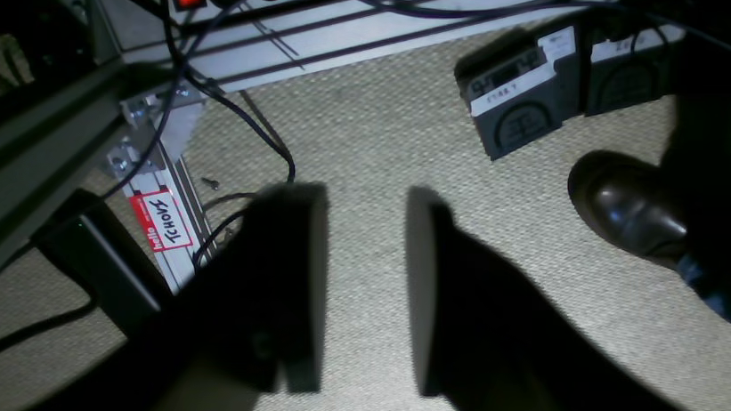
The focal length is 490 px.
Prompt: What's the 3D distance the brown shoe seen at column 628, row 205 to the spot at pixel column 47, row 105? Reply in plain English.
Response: The vector from the brown shoe seen at column 628, row 205 to the spot at pixel column 47, row 105 has a length of 64.6 cm.

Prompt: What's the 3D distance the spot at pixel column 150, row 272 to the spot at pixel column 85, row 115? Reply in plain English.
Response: The vector from the spot at pixel column 150, row 272 to the spot at pixel column 85, row 115 has a length of 27.1 cm.

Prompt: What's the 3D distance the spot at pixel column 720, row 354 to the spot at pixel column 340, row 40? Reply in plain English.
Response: The vector from the spot at pixel column 720, row 354 to the spot at pixel column 340, row 40 has a length of 88.3 cm.

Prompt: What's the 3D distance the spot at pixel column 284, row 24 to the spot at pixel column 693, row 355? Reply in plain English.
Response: The vector from the spot at pixel column 284, row 24 to the spot at pixel column 693, row 355 has a length of 89.3 cm.

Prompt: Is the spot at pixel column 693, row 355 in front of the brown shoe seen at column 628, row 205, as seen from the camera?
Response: No

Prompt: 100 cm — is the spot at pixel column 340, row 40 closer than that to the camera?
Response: Yes

